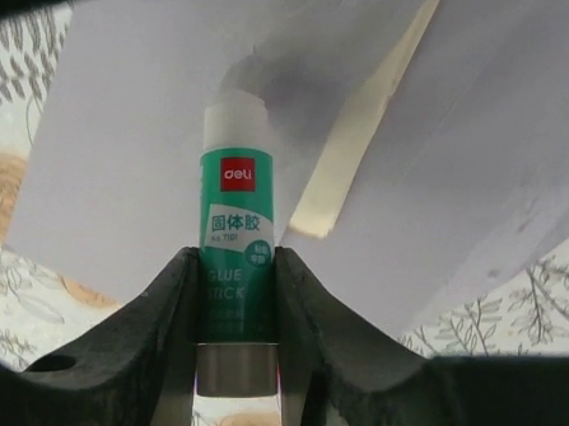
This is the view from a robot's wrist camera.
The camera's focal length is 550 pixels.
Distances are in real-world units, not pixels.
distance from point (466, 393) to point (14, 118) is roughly 17.5 centimeters
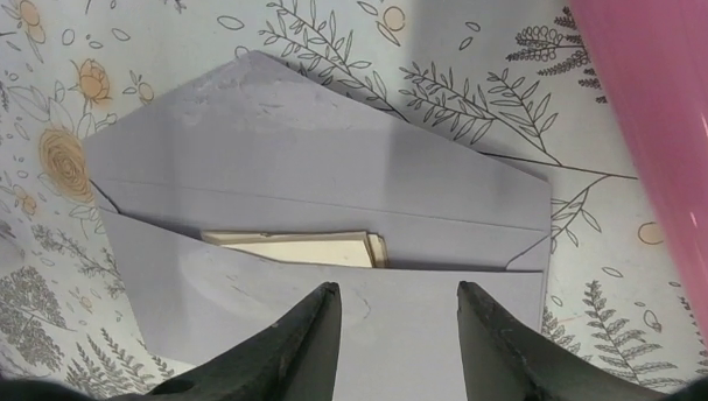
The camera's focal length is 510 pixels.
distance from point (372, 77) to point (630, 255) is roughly 10.5 centimeters
